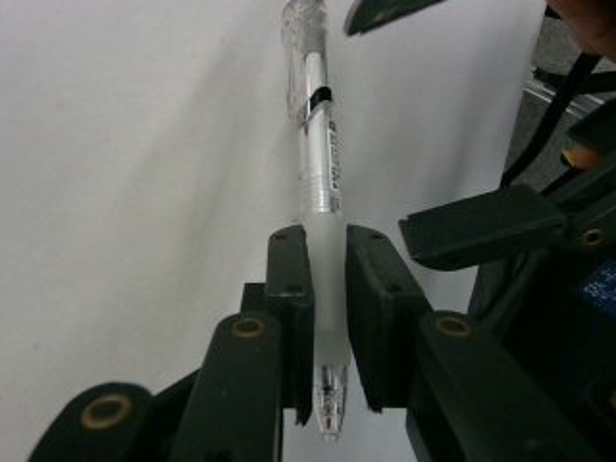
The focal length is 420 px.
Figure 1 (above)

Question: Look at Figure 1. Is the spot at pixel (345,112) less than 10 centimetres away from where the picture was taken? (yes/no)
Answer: No

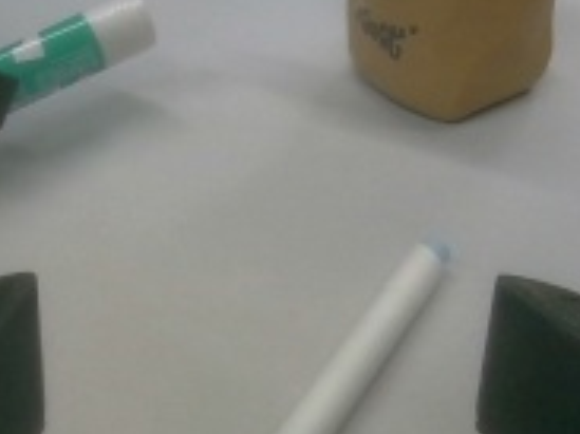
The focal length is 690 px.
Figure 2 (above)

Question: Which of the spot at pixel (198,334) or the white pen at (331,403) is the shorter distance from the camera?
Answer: The white pen at (331,403), I think.

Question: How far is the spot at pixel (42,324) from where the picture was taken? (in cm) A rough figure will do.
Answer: About 22 centimetres from the camera.

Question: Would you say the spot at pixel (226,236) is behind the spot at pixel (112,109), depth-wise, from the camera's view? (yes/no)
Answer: No

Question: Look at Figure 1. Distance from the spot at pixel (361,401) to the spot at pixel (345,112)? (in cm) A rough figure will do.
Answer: The distance is about 12 centimetres.

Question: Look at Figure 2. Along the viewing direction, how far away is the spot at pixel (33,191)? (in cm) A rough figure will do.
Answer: The depth is 28 centimetres.

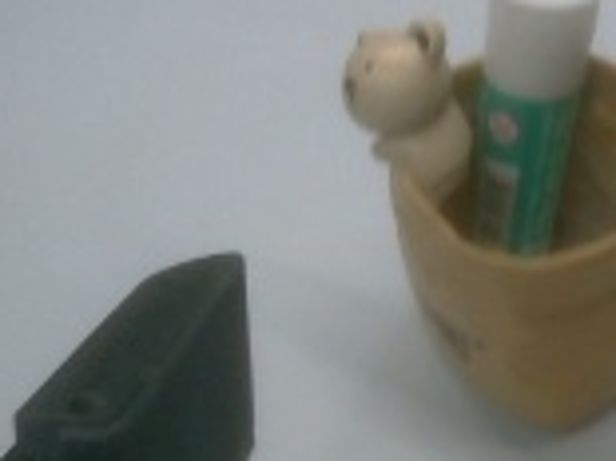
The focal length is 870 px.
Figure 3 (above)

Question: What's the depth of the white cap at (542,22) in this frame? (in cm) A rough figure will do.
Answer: Close to 19 centimetres.

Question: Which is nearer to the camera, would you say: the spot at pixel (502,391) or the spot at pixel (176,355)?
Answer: The spot at pixel (176,355) is the nearer one.

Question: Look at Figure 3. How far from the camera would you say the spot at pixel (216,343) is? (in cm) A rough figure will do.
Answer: Roughly 9 centimetres.

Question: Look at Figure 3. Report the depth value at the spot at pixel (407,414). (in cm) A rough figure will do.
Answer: 25 centimetres, roughly.

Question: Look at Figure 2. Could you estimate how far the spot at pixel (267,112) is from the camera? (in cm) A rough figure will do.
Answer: I'd estimate 31 centimetres.

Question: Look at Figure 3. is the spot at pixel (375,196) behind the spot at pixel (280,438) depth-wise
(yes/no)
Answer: Yes

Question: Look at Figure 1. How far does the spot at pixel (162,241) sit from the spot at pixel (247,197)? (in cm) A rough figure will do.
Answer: Around 4 centimetres, point to point.

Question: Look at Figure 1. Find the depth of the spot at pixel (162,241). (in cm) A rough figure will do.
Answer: 16 centimetres or so.

